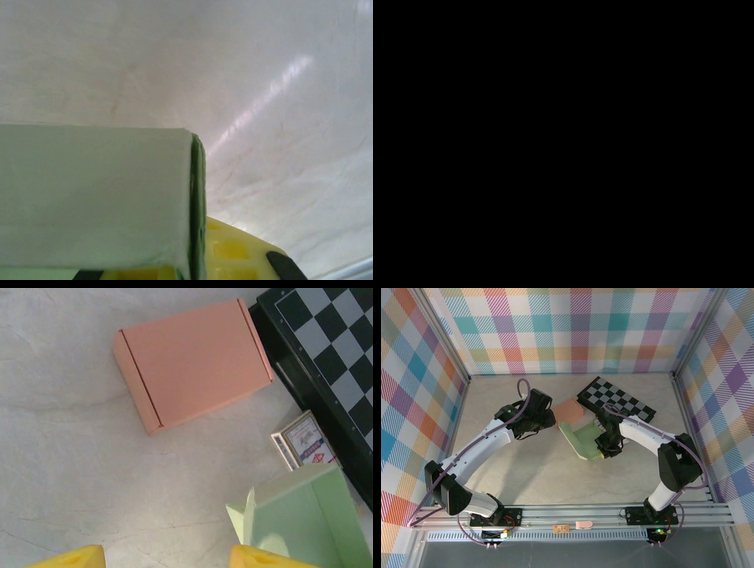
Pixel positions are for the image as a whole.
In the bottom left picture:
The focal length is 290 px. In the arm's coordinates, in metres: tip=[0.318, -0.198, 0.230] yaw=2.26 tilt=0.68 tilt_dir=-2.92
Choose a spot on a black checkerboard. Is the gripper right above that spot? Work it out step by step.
Black checkerboard: pixel (343, 371)
Spot straight below the gripper: (95, 515)
Error right in the picture ≈ 0.293 m
Error up in the picture ≈ 0.170 m
Picture right, in the arm's axes = (cos(yaw), sin(yaw)) = (cos(2.26), sin(2.26)) = (-0.636, 0.772)
Picture up, in the arm's axes = (-sin(yaw), cos(yaw)) = (-0.772, -0.636)
Move = error right · picture right + error up · picture up = 0.293 · (-0.636, 0.772) + 0.170 · (-0.772, -0.636) = (-0.318, 0.118) m
New position = tip + move = (0.318, -0.198) + (-0.318, 0.118) = (0.000, -0.080) m
Length of the move = √((-0.318)² + 0.118²) = 0.339 m
Lined up (within 0.02 m)? 0.339 ≥ 0.02, so no
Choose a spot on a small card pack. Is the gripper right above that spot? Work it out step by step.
Small card pack: pixel (304, 447)
Spot straight below the gripper: (95, 515)
Error right in the picture ≈ 0.247 m
Error up in the picture ≈ 0.076 m
Picture right, in the arm's axes = (cos(yaw), sin(yaw)) = (cos(2.26), sin(2.26)) = (-0.636, 0.772)
Picture up, in the arm's axes = (-sin(yaw), cos(yaw)) = (-0.772, -0.636)
Move = error right · picture right + error up · picture up = 0.247 · (-0.636, 0.772) + 0.076 · (-0.772, -0.636) = (-0.216, 0.142) m
New position = tip + move = (0.318, -0.198) + (-0.216, 0.142) = (0.102, -0.056) m
Length of the move = √((-0.216)² + 0.142²) = 0.258 m
Lined up (within 0.02 m)? 0.258 ≥ 0.02, so no
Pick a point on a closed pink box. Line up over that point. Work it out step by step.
Closed pink box: pixel (191, 359)
Spot straight below the gripper: (95, 515)
Error right in the picture ≈ 0.086 m
Error up in the picture ≈ 0.156 m
Picture right, in the arm's axes = (cos(yaw), sin(yaw)) = (cos(2.26), sin(2.26)) = (-0.636, 0.772)
Picture up, in the arm's axes = (-sin(yaw), cos(yaw)) = (-0.772, -0.636)
Move = error right · picture right + error up · picture up = 0.086 · (-0.636, 0.772) + 0.156 · (-0.772, -0.636) = (-0.175, -0.033) m
New position = tip + move = (0.318, -0.198) + (-0.175, -0.033) = (0.143, -0.231) m
Length of the move = √((-0.175)² + (-0.033)²) = 0.178 m
Lined up before the move (within 0.02 m)? 0.178 ≥ 0.02, so no
